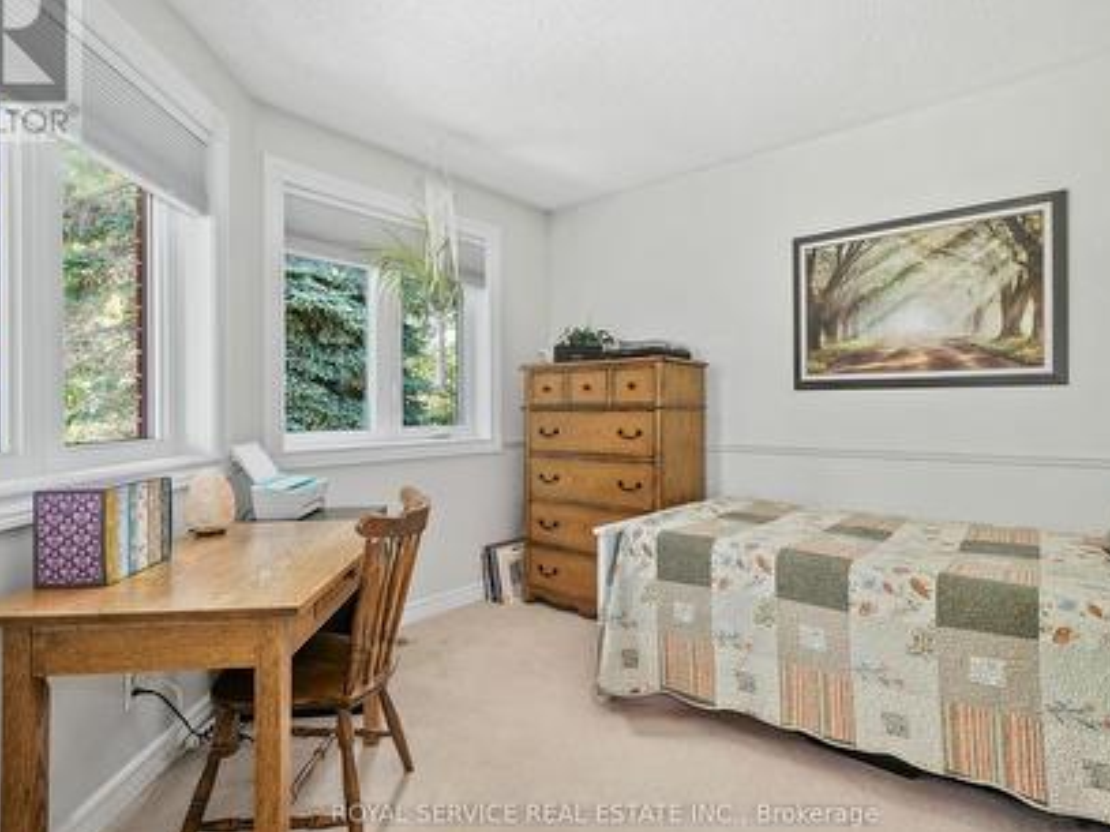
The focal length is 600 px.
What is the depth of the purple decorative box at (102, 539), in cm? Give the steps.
Edges: (31, 532), (173, 532)
True size ≈ 31.4 cm
Apparent size = 173 - 31 = 142 px
Distance from the camera = focal length * true size / apparent size = 600 * 31.4 / 142 = 132.7 cm
